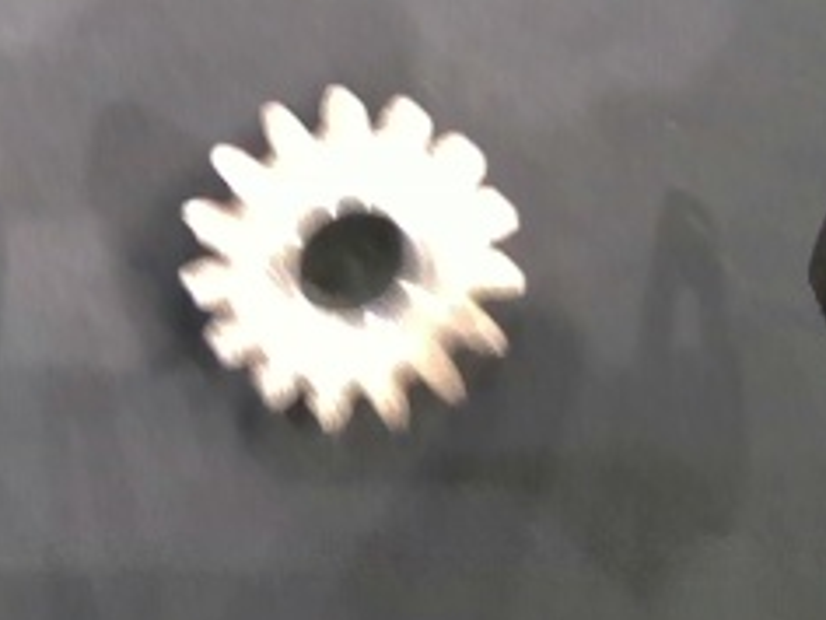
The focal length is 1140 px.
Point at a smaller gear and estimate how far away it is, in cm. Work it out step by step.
Pixel: (344, 278)
Opposite edges: (244, 366), (467, 143)
Span in pixels = sqrt((467 - 244)**2 + (366 - 143)**2) = 315 px
Actual span ~ 4.0 cm
Depth = focal length * actual span / span in pixels = 1140 * 4.0 / 315 = 14.5 cm
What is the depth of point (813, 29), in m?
0.162
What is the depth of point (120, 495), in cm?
17.5
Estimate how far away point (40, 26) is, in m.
0.163
